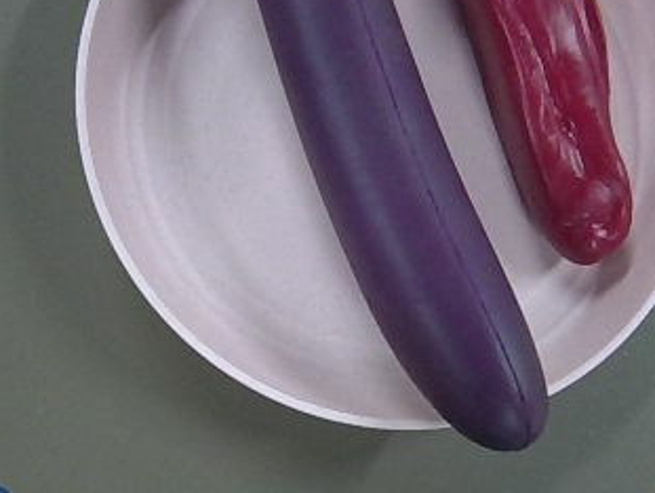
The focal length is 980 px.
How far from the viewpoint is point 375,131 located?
0.905ft

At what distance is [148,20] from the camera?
1.025ft

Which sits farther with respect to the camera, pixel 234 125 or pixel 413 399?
pixel 234 125

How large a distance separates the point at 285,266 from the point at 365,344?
36 millimetres

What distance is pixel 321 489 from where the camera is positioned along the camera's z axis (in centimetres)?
30.8

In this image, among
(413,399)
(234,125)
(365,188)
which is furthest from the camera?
(234,125)

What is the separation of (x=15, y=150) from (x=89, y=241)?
3.7 centimetres

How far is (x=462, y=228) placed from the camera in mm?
275

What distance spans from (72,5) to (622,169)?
0.600 ft

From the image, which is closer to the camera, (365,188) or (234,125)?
(365,188)

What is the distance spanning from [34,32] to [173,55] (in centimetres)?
4.6

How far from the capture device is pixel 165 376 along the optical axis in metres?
0.307

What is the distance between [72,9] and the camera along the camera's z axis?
1.061 ft

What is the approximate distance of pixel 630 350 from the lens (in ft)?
1.092

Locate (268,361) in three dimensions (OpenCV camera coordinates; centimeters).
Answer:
(-1.8, 3.5, 29.6)

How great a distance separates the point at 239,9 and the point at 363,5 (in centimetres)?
6.0

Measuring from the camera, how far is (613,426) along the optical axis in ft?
1.074

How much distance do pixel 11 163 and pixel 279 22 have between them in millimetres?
98

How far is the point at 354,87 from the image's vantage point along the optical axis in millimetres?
277

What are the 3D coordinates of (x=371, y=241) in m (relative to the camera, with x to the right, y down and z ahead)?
(0.012, -0.001, 0.277)

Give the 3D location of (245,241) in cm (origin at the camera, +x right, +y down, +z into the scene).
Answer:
(-2.6, -0.2, 31.1)

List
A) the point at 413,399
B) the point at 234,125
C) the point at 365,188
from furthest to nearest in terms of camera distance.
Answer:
1. the point at 234,125
2. the point at 413,399
3. the point at 365,188

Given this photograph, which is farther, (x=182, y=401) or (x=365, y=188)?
(x=182, y=401)
